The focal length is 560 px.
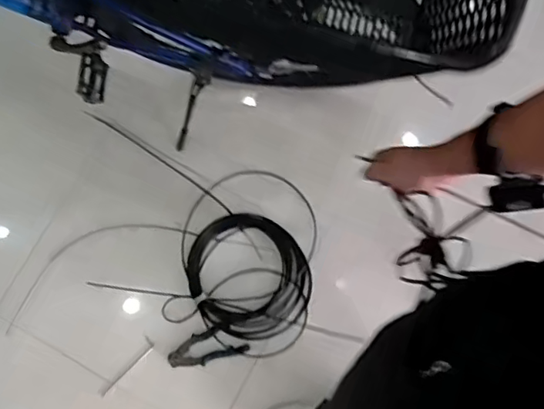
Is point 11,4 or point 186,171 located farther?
point 186,171

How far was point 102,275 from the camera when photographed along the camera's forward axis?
1.325m

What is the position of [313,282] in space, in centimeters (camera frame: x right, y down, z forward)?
(10.0, 18.6, 134.4)

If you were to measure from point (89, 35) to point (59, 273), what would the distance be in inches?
21.79

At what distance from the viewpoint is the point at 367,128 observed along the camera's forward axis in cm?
140.1

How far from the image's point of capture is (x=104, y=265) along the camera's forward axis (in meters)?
1.329

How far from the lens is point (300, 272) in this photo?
134.9cm

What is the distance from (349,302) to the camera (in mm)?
1322

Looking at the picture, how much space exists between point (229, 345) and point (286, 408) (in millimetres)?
190

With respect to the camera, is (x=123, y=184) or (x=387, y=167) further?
(x=123, y=184)

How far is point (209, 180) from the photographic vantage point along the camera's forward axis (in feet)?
4.577

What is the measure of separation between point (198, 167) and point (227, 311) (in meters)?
0.357

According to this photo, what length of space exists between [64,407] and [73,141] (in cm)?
63.0

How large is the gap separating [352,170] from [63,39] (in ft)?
2.344

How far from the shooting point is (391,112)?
1320mm

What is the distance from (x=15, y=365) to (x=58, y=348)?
0.102 m

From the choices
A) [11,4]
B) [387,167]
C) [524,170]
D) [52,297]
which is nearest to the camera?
[524,170]

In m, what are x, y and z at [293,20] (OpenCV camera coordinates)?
(0.027, -0.228, 0.700)

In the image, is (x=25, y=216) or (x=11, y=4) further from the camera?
(x=25, y=216)

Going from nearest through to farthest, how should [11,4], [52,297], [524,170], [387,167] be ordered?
1. [524,170]
2. [387,167]
3. [11,4]
4. [52,297]

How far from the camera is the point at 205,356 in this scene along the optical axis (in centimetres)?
129.9

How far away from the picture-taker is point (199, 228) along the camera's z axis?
4.481ft

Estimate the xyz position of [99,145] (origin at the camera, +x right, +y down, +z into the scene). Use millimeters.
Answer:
(-425, -146, 1387)
